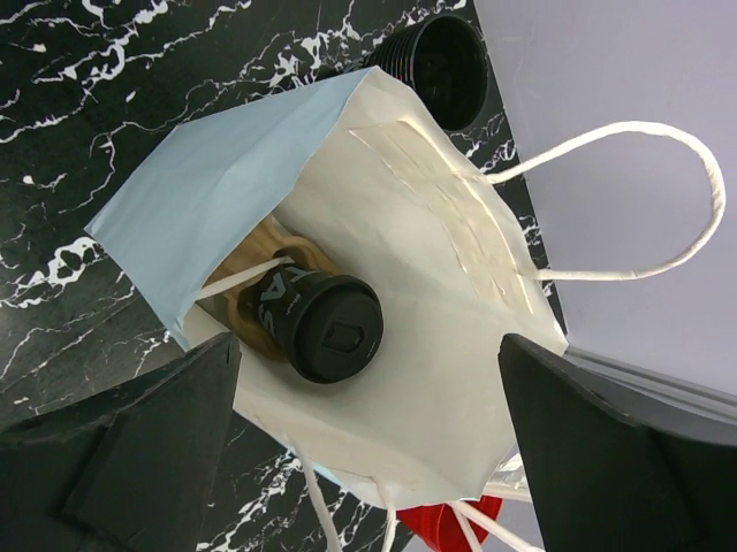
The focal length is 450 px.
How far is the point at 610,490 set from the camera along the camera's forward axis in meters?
0.078

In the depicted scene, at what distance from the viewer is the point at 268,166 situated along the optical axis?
16.6 cm

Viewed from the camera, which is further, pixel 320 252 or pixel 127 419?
pixel 320 252

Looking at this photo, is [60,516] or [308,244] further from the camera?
[308,244]

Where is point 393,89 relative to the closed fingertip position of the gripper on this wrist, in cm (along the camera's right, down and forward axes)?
(1.0, -9.4, 2.6)

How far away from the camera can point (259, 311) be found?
1.048 ft

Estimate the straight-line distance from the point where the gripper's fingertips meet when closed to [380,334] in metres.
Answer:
0.179

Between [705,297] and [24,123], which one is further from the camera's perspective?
[705,297]

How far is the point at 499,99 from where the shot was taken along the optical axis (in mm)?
603

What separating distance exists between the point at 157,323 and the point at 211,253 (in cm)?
27.2

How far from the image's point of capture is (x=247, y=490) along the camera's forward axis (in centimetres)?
46.8

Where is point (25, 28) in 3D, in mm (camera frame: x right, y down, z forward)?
(-235, -171, 303)

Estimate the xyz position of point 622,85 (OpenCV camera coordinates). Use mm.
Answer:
(273, -214, 488)

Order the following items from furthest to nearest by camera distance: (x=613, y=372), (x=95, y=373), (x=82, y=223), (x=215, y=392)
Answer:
(x=613, y=372)
(x=95, y=373)
(x=82, y=223)
(x=215, y=392)

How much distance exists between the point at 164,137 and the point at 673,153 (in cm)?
52.1

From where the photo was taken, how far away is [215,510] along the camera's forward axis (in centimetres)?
45.0

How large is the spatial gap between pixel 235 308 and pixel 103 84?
0.647ft

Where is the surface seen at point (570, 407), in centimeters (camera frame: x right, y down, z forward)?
(4.1, 2.7, 9.4)

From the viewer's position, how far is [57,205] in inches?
12.96

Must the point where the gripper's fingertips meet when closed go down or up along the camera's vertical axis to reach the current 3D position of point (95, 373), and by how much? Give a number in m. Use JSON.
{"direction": "down", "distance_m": 0.056}

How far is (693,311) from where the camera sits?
607 mm

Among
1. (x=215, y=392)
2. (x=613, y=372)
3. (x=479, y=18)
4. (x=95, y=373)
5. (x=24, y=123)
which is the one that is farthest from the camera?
(x=613, y=372)

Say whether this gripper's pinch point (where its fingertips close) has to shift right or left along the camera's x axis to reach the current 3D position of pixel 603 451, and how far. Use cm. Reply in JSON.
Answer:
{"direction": "right", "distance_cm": 4.3}

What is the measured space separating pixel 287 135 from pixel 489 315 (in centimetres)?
17.3

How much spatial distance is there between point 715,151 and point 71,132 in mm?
594

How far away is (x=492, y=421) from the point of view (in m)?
0.269

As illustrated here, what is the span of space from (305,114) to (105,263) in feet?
0.868
